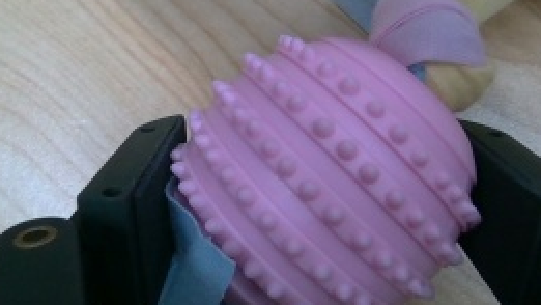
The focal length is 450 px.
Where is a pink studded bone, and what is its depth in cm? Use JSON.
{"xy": [324, 169], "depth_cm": 7.0}
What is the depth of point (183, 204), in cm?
8.0
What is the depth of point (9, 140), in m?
0.124
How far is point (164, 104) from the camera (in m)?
0.125
